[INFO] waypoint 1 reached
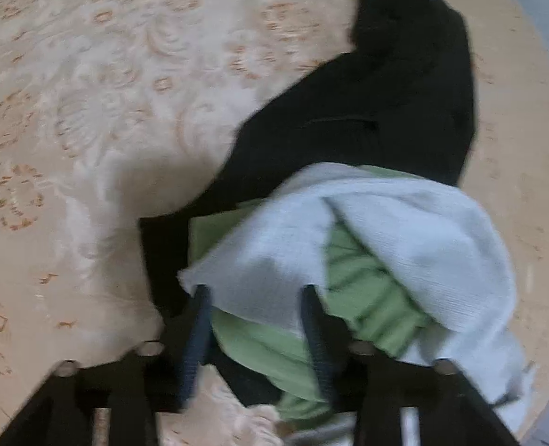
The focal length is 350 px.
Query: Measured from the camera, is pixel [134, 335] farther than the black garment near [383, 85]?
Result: No.
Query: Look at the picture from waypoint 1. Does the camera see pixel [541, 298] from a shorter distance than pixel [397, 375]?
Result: No.
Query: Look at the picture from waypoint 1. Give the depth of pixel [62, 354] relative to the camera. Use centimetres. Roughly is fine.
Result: 22 cm.
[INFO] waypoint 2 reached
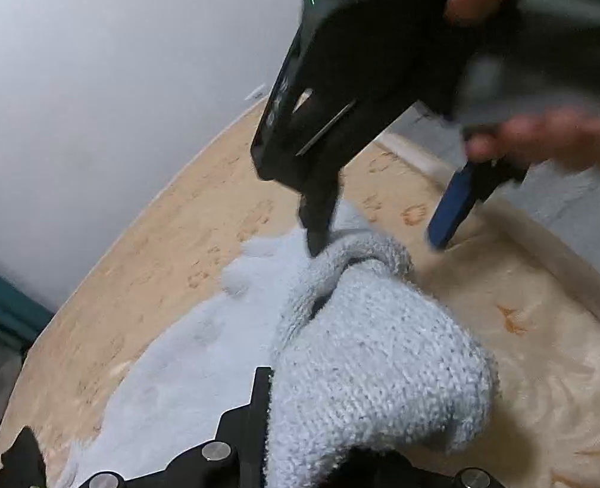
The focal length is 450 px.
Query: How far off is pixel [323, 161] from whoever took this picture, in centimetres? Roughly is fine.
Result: 18 cm.
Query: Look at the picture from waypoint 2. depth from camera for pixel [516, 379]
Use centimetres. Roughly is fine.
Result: 17 cm.
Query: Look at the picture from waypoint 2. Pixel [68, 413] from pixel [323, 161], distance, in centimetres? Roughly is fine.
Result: 49 cm.
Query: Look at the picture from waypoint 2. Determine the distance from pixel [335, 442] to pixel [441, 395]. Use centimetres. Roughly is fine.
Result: 2 cm.
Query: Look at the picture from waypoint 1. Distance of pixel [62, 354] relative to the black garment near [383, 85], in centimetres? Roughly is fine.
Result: 33 cm.
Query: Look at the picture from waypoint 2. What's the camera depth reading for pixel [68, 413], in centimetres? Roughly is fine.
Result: 48 cm.
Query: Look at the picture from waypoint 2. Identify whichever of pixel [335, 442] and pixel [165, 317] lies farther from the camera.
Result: Pixel [165, 317].
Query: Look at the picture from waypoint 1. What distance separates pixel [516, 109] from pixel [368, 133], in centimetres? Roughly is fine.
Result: 20 cm.
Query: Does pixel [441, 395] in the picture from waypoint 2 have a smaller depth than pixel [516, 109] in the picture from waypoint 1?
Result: Yes.
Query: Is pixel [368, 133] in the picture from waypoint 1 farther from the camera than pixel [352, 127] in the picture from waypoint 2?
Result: Yes.
